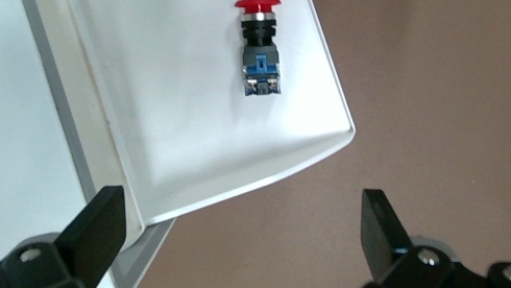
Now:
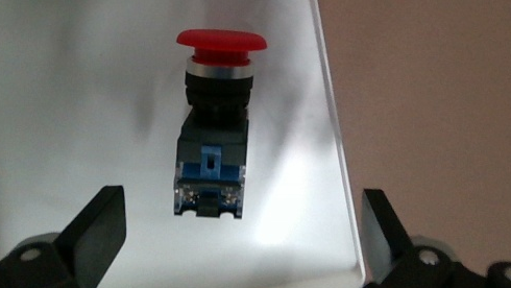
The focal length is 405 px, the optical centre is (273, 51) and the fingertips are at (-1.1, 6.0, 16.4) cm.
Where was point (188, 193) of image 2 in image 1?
[250, 84]
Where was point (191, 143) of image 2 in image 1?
[250, 55]
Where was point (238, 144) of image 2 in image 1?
[274, 52]
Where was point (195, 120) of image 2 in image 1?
[249, 44]
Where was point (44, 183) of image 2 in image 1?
[168, 88]
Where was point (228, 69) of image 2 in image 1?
[263, 14]
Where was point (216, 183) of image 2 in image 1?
[265, 75]
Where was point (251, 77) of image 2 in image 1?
[275, 20]
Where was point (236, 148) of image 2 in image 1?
[273, 55]
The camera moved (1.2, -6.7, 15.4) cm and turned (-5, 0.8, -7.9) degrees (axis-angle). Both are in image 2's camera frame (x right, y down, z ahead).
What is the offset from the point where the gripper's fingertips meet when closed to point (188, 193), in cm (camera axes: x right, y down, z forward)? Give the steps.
Same point in image 1: (250, 84)
Lens distortion: small
Without the rotation = (250, 84) rotated by (5, -0.8, 7.9) degrees = (243, 45)
Disparity in y = 45 − 193 = -148 px
Pixels from centre = 45 − 51 = -6 px
Depth = (focal length × move down − pixels from centre × move ahead) / disparity = (405 × (-6.7) − (-6) × 15.4) / (-148) = (-2713.5 − (-92.4)) / (-148) = -2621.1 / (-148) = 17.7 cm
Right of the camera = (x − centre x) × depth / focal length = (188 − 273) × 17.7 / 405 = -3.7 cm
Down from the camera = (y − centre y) × depth / focal length = (193 − 51) × 17.7 / 405 = 6.2 cm
From the fingertips = (right, down, depth) − fingertips = (-3.7, 6.2, 17.7) − (-1.1, 6.0, 16.4) = (-2.6, 0.2, 1.3) cm
Between the fingers? maybe
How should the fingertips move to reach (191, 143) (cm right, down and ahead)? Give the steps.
Same point in image 1: (250, 55)
Lens distortion: small
Without the rotation = (250, 55) rotated by (5, -0.8, 7.9) degrees = (246, 16)
Disparity in y = 16 − 143 = -127 px
Pixels from centre = 16 − 51 = -35 px
Depth = (focal length × move down − pixels from centre × move ahead) / disparity = (405 × (-6.7) − (-35) × 15.4) / (-127) = (-2713.5 − (-539)) / (-127) = -2174.5 / (-127) = 17.1 cm
Right of the camera = (x − centre x) × depth / focal length = (191 − 273) × 17.1 / 405 = -3.5 cm
Down from the camera = (y − centre y) × depth / focal length = (143 − 51) × 17.1 / 405 = 3.9 cm
From the fingertips = (right, down, depth) − fingertips = (-3.5, 3.9, 17.1) − (-1.1, 6.0, 16.4) = (-2.4, -2.1, 0.7) cm
Between the fingers? no
